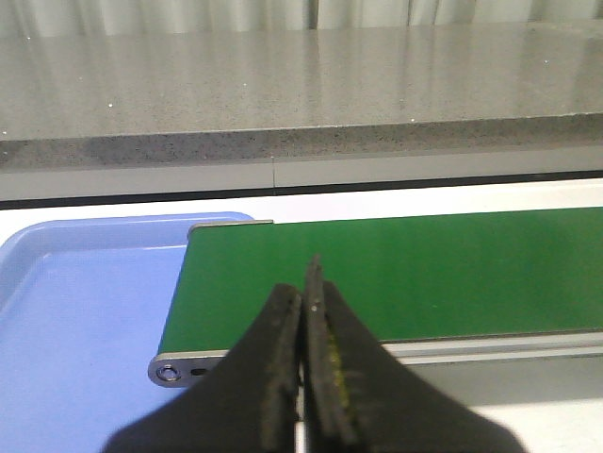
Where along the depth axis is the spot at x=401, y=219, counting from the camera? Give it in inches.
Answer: 17.0 inches
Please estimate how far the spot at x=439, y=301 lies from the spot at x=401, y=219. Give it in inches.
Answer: 4.2 inches
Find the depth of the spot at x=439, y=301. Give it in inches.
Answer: 13.4 inches
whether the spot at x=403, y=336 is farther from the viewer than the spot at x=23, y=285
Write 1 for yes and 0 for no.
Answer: 0
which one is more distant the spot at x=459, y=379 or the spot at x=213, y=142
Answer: the spot at x=213, y=142
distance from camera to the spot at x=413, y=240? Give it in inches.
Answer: 15.9 inches
